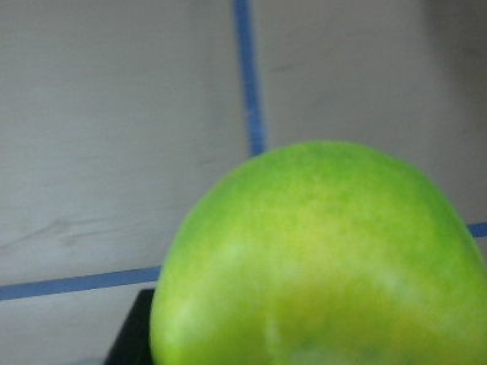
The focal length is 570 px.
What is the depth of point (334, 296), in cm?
12.6
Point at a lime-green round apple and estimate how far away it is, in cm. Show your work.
Pixel: (322, 274)
Edges: (163, 267), (486, 267)
Size in pixels = 486 - 163 = 323 px
Physical size ~ 7.9 cm
Depth = focal length * physical size / size in pixels = 570 * 7.9 / 323 = 13.9 cm
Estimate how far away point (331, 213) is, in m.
0.14
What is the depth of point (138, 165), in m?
0.34
